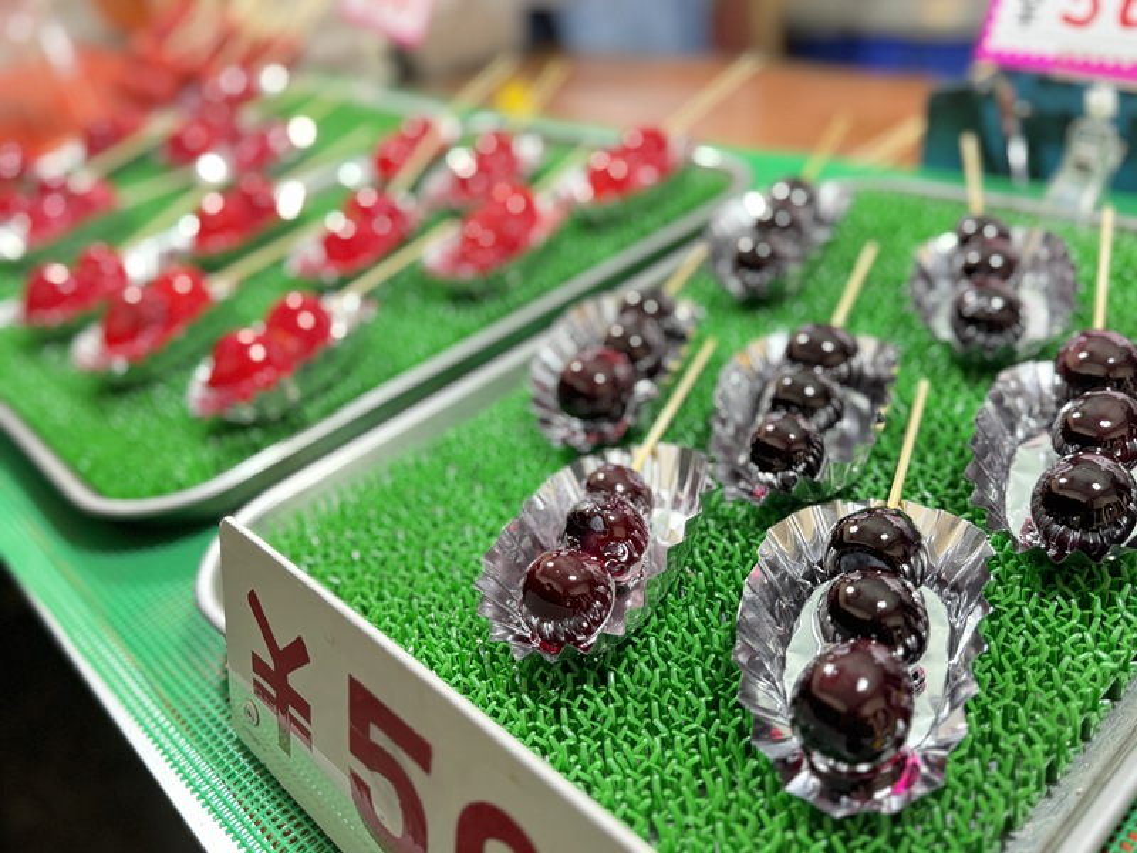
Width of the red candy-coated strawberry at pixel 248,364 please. Measured across, the red candy-coated strawberry at pixel 248,364 comes to 3.0 centimeters.
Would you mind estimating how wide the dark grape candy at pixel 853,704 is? The estimated width of the dark grape candy at pixel 853,704 is 2.9 centimeters.
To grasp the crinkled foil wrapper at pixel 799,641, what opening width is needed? The physical width of the crinkled foil wrapper at pixel 799,641 comes out to 6.1 centimeters.
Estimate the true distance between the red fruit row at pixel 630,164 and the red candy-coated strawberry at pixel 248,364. The estimated distance from the red candy-coated strawberry at pixel 248,364 to the red fruit row at pixel 630,164 is 20.2 centimeters.
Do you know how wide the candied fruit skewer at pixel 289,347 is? The true width of the candied fruit skewer at pixel 289,347 is 3.3 centimeters.
